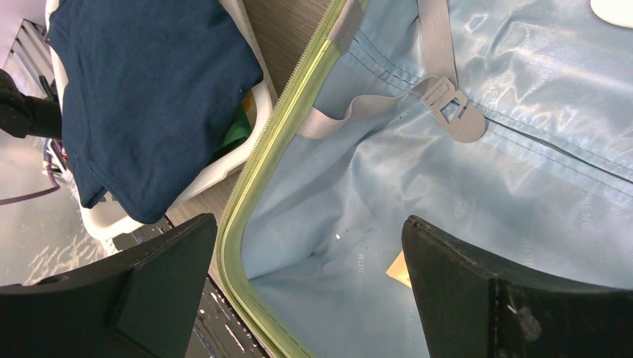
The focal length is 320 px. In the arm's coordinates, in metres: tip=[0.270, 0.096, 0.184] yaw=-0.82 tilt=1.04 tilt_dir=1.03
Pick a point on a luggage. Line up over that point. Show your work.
Luggage: pixel (478, 201)
Where the gripper would land: (383, 220)
Error right in the image ≈ 0.078 m
Error up in the image ≈ 0.015 m
Image right, in the arm's axes = (cos(yaw), sin(yaw)) = (cos(-0.82), sin(-0.82)) = (0.682, -0.731)
Image up, in the arm's axes = (-sin(yaw), cos(yaw)) = (0.731, 0.682)
Move = error right × image right + error up × image up = 0.078 × (0.682, -0.731) + 0.015 × (0.731, 0.682) = (0.064, -0.047) m
New position = tip + move = (0.270, 0.096) + (0.064, -0.047) = (0.334, 0.049) m
Length of the move = √(0.064² + (-0.047)²) = 0.079 m
Lined up before the move (within 0.02 m)? 0.079 ≥ 0.02, so no
